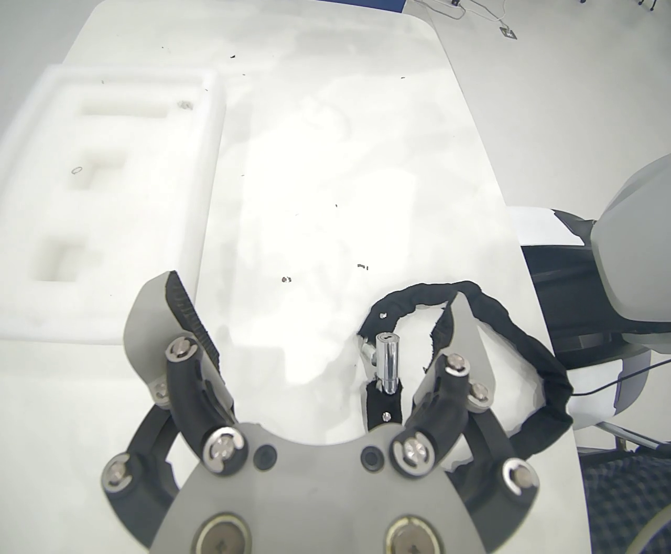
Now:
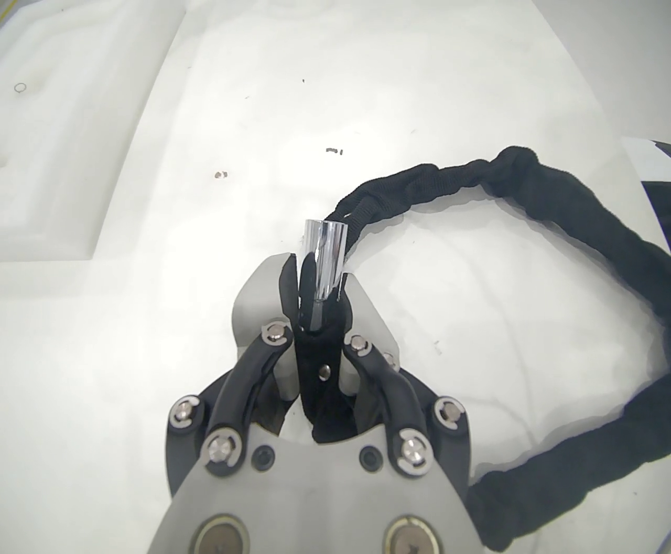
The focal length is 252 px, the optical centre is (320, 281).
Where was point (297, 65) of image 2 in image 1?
[330, 190]
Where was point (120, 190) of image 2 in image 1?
[203, 285]
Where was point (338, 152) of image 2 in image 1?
[365, 267]
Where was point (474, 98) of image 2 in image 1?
[444, 231]
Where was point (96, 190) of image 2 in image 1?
[191, 290]
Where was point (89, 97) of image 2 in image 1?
[188, 217]
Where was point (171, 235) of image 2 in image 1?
[254, 326]
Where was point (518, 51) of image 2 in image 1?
[471, 192]
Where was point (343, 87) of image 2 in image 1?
[364, 214]
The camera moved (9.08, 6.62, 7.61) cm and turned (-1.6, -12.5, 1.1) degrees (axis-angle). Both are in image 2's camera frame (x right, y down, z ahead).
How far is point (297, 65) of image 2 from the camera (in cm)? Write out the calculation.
Match in image 1: (330, 190)
Lens distortion: too large to triangulate
Depth ≈ 20.2 cm
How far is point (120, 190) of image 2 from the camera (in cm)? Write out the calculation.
Match in image 1: (203, 285)
Lens distortion: too large to triangulate
Depth ≈ 17.9 cm
